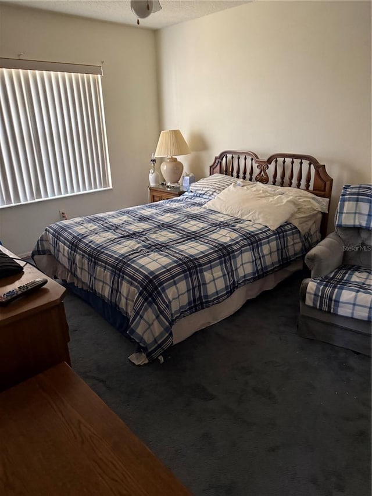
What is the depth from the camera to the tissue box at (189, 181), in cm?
423.4
